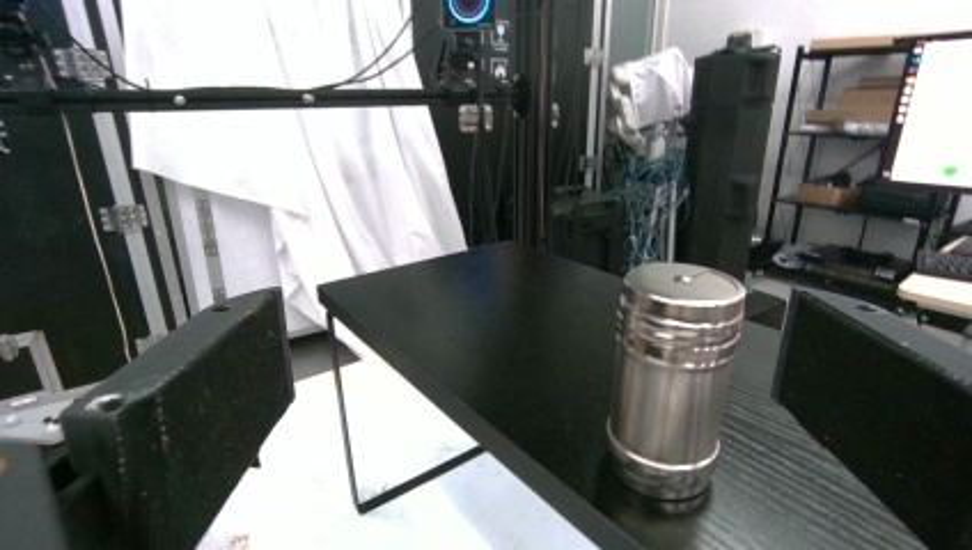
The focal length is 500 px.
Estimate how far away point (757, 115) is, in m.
2.17
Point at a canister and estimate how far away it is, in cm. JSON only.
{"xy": [675, 381], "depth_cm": 16.5}
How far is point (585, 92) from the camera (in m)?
2.49
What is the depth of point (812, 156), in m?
2.82
